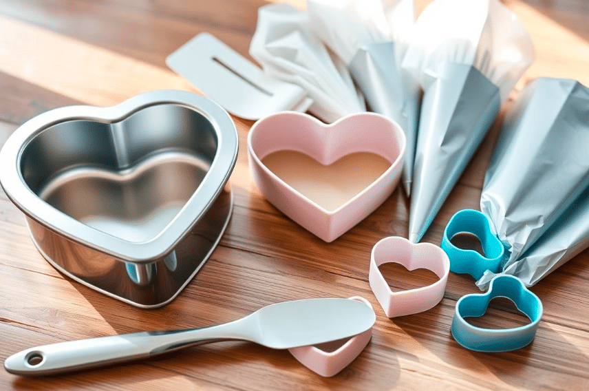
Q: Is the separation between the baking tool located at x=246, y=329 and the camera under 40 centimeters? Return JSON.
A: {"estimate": false}
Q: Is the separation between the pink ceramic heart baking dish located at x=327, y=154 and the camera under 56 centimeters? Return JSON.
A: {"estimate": false}
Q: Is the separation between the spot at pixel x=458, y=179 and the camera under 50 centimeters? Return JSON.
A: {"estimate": false}
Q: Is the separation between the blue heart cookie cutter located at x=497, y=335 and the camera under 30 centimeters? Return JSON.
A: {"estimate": false}
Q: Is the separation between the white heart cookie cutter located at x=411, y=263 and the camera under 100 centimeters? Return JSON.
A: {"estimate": true}
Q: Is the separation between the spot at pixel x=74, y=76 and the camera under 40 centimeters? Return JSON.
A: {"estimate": false}
